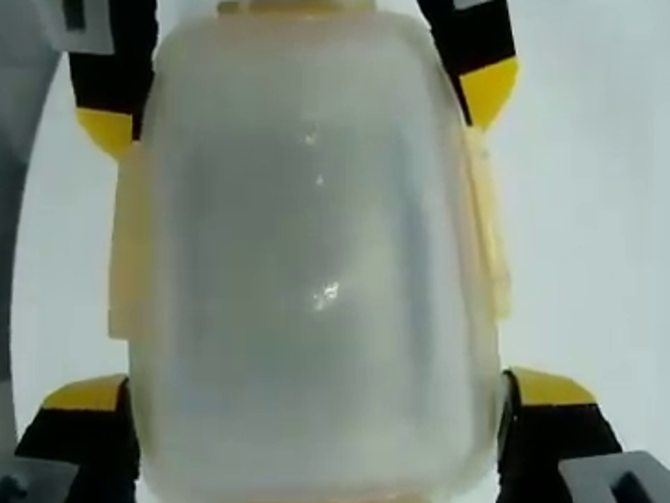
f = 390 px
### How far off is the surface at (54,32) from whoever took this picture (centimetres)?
6.6 centimetres

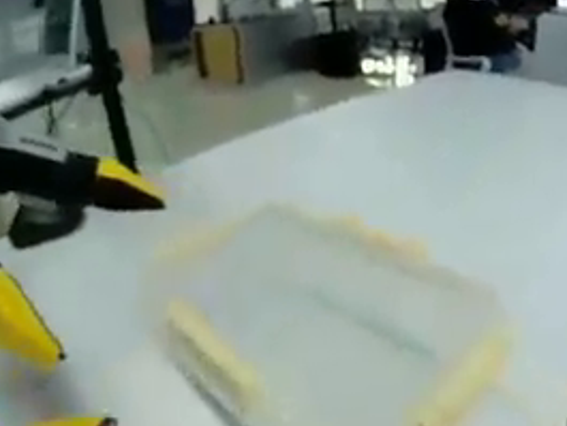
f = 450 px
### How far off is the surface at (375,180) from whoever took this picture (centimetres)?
48.6 centimetres

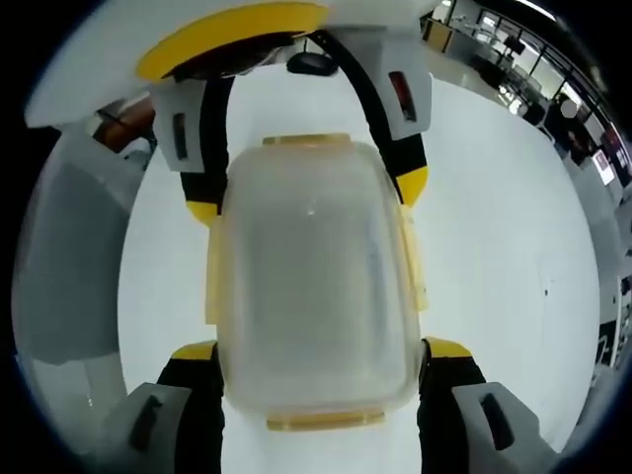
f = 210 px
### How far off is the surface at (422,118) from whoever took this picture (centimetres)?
6.8 centimetres

